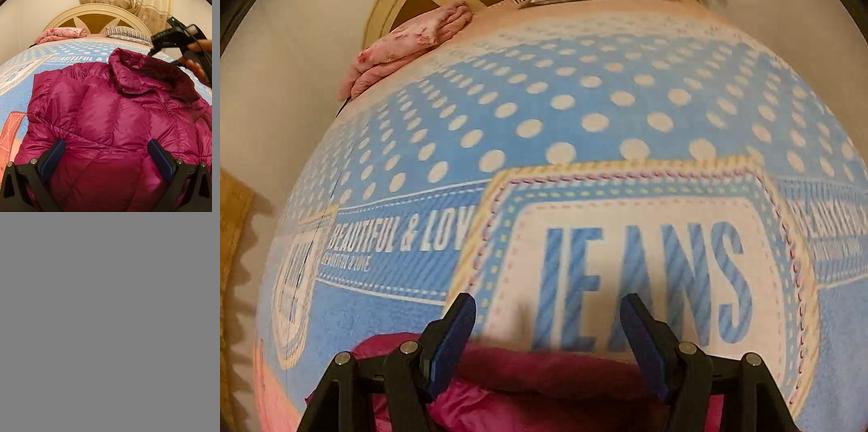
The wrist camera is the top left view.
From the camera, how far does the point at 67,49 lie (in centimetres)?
41.4

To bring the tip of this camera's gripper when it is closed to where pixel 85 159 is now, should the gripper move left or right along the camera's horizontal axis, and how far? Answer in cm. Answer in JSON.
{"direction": "left", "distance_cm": 1.9}

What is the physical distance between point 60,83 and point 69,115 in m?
0.043

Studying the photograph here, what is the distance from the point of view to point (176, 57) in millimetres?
1279

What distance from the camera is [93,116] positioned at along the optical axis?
4.19 inches

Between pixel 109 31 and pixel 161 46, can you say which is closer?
pixel 161 46

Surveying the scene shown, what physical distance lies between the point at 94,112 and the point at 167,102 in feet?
0.446

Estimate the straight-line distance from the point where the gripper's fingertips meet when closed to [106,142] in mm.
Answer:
32

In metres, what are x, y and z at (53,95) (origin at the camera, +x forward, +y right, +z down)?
(0.108, -0.064, -0.014)

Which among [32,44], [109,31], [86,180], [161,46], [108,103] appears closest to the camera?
[86,180]

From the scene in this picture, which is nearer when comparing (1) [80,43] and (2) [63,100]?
(2) [63,100]

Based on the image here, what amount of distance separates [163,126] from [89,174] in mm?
102

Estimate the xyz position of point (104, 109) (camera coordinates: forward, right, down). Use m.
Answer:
(0.111, -0.002, 0.004)

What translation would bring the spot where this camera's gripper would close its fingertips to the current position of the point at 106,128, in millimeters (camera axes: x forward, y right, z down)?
(-28, 1, -16)

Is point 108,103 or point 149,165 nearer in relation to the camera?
point 149,165

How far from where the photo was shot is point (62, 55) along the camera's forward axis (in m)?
0.339

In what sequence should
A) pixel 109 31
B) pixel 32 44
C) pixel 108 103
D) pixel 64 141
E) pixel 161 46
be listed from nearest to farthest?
pixel 64 141
pixel 108 103
pixel 161 46
pixel 109 31
pixel 32 44

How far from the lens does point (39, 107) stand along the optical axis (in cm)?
10.0

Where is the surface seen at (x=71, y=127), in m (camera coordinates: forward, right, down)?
(0.103, -0.037, 0.024)

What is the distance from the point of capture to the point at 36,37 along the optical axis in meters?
0.660

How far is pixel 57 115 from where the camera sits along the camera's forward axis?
103 mm

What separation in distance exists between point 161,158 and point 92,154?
6.7 centimetres

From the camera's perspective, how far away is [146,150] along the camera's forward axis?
0.098 metres

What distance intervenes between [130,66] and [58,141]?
0.198m

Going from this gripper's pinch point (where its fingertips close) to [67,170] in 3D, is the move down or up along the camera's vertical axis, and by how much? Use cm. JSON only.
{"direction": "down", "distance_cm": 2.3}

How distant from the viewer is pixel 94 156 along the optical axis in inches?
3.56

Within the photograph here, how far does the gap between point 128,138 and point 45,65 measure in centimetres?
32.4
